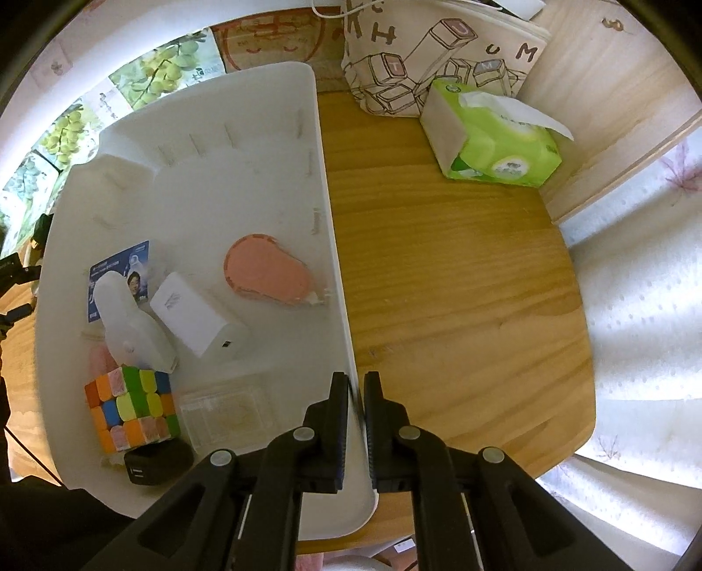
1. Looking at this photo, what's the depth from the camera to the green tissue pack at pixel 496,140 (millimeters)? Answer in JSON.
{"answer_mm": 177}
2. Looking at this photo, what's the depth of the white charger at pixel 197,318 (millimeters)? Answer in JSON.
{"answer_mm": 141}
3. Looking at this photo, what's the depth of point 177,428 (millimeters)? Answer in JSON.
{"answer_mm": 166}
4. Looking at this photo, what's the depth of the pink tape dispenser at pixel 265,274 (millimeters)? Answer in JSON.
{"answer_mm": 187}
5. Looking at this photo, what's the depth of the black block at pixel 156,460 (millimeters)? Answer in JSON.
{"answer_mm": 124}
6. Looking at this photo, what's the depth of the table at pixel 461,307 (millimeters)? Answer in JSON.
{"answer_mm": 215}
